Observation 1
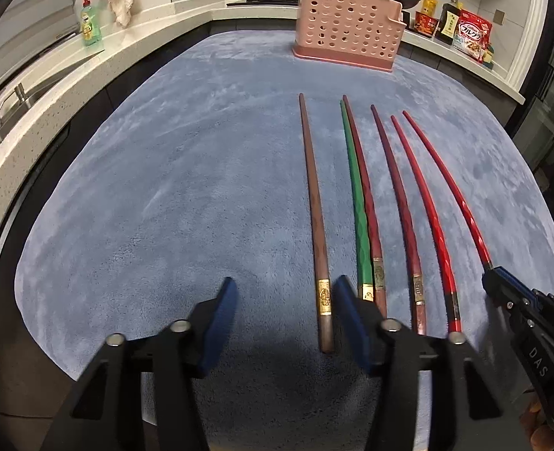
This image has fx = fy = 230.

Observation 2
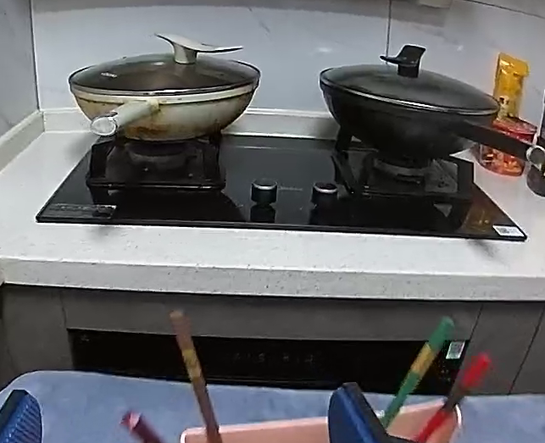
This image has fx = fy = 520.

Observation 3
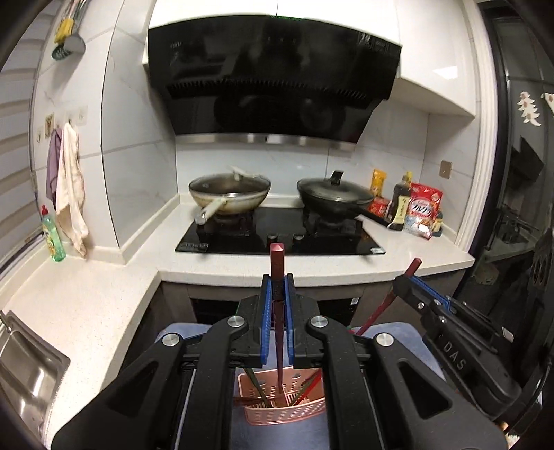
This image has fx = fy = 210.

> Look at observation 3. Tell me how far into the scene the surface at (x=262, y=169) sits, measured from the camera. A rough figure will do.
About 1065 millimetres.
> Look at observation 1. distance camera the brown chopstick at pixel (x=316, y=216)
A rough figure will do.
About 148 millimetres.
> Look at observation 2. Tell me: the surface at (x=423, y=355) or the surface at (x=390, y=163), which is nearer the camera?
The surface at (x=423, y=355).
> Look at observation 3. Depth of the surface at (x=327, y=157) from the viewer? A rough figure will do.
About 1059 millimetres.
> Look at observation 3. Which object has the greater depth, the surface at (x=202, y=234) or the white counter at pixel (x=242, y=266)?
The surface at (x=202, y=234).
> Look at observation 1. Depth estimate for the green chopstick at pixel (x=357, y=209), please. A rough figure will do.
About 152 millimetres.
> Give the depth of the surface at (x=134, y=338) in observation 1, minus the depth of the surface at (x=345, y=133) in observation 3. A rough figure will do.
-808 millimetres.
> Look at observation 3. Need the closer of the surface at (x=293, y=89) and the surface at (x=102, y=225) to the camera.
The surface at (x=102, y=225).
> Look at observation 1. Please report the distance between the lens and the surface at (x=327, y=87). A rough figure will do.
About 252 millimetres.
